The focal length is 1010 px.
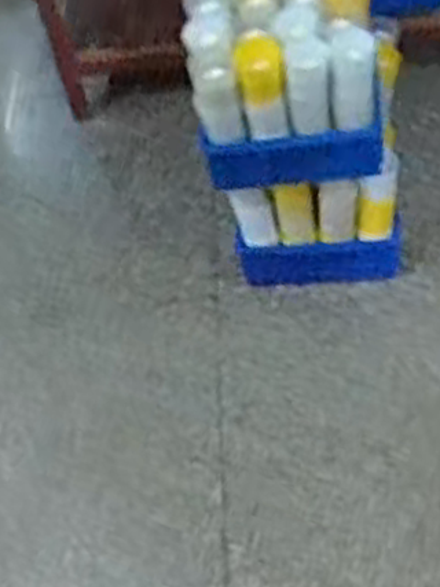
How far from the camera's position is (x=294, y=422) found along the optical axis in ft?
5.009

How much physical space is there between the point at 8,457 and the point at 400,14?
0.973m

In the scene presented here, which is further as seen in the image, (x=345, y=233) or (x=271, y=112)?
(x=345, y=233)

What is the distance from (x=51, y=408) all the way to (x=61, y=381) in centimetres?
4.4

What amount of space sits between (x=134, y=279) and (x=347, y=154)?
1.441 feet

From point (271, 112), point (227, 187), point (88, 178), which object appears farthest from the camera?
point (88, 178)

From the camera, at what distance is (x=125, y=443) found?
1.534m

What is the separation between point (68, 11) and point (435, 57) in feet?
2.148

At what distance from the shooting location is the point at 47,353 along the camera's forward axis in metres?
1.604

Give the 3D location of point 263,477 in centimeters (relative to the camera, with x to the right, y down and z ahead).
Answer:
(6.3, 26.7, 146.1)

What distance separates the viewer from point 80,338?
5.289ft

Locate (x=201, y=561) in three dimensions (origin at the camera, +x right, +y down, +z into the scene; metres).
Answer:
(-0.025, 0.370, 1.395)

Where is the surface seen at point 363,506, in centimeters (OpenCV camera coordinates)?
(20.1, 29.9, 139.9)

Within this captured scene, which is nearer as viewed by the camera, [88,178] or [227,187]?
[227,187]

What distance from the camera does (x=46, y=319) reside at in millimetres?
1646

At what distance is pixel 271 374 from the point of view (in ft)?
5.138

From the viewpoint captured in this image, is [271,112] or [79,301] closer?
[271,112]

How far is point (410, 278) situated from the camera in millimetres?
1629

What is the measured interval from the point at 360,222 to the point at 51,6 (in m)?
0.719

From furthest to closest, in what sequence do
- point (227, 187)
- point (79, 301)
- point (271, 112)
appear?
point (79, 301) → point (227, 187) → point (271, 112)

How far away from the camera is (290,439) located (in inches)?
59.53

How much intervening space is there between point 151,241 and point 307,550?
62.4cm

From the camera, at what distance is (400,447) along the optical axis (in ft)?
4.861
